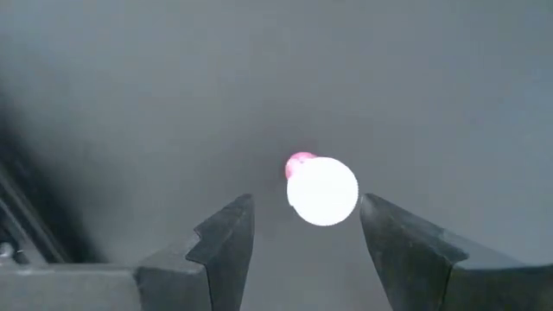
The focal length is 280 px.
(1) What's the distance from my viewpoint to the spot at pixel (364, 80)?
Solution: ~6.4 inches
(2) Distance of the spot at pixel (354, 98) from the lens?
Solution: ~6.5 inches
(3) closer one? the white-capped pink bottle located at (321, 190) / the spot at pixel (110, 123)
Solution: the white-capped pink bottle located at (321, 190)
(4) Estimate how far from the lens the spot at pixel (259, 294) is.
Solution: ~6.9 inches
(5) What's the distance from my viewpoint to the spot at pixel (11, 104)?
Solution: ~5.9 inches
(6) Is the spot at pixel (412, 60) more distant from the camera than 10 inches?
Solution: no
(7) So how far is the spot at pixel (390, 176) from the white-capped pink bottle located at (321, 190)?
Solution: ~3.7 inches
